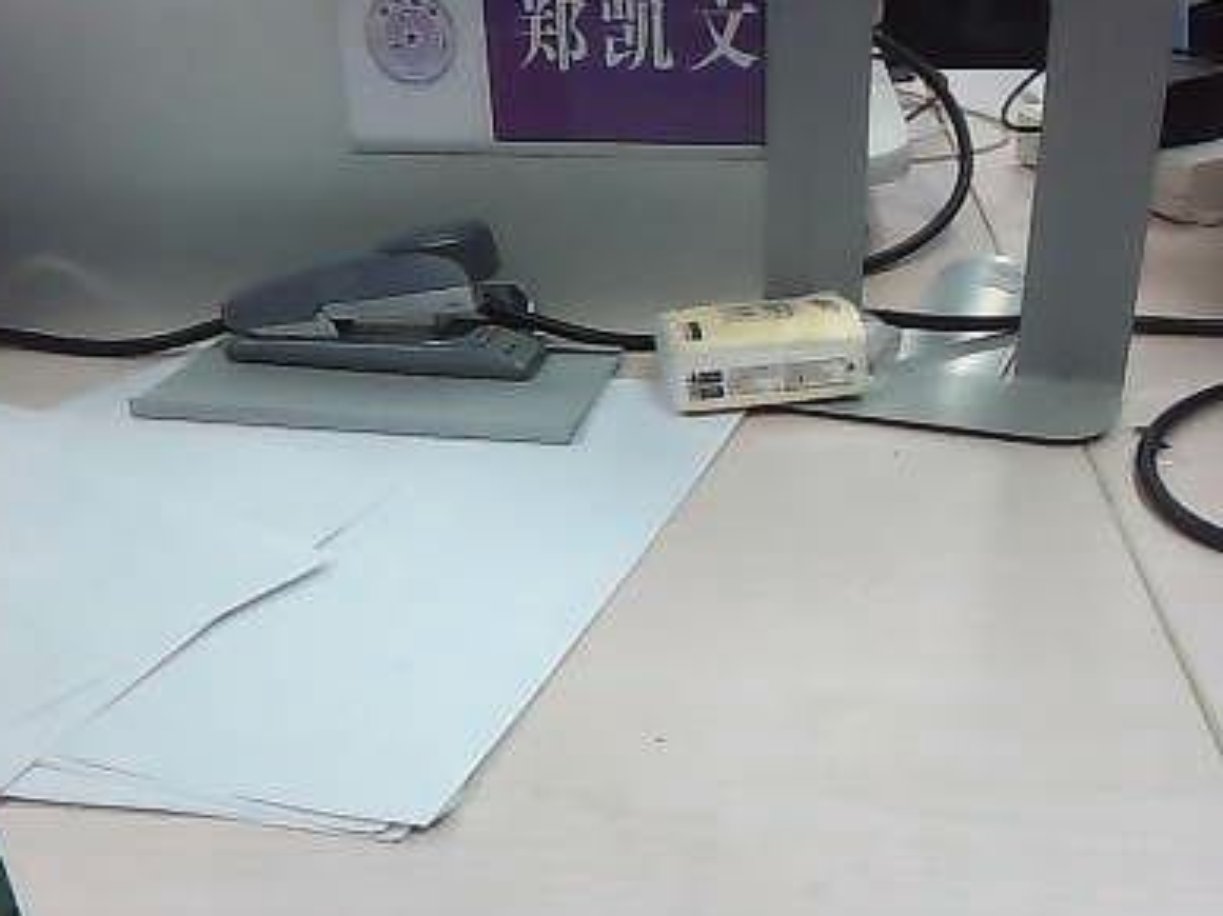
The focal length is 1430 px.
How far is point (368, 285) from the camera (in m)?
0.593
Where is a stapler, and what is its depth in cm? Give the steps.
Position in the image: (396, 307)
Opposite edges: (256, 285), (524, 303)
Span in pixels = sqrt((524 - 256)^2 + (303 - 285)^2) = 269 px
Physical span: about 11.2 cm
Depth = focal length * physical span / span in pixels = 1430 * 11.2 / 269 = 59.5 cm
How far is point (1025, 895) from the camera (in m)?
0.327
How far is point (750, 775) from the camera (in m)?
0.367
